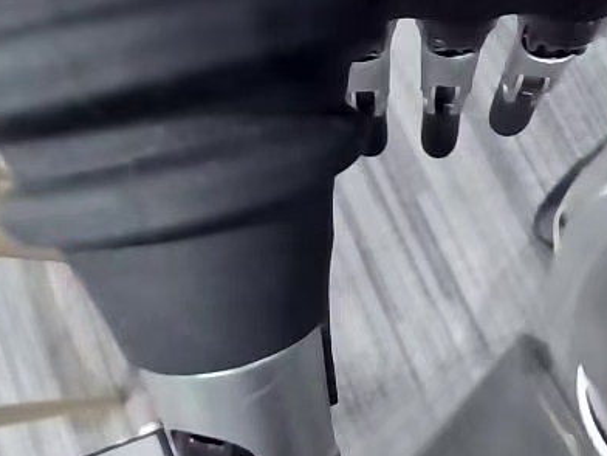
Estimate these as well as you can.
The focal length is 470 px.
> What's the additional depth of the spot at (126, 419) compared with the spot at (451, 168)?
21.2 centimetres
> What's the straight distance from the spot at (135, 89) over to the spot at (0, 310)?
112.4 centimetres
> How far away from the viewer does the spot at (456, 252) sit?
59.2 centimetres
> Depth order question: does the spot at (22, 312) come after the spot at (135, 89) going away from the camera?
yep
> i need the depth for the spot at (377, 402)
62.2 centimetres
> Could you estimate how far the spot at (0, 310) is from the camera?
99.8 centimetres
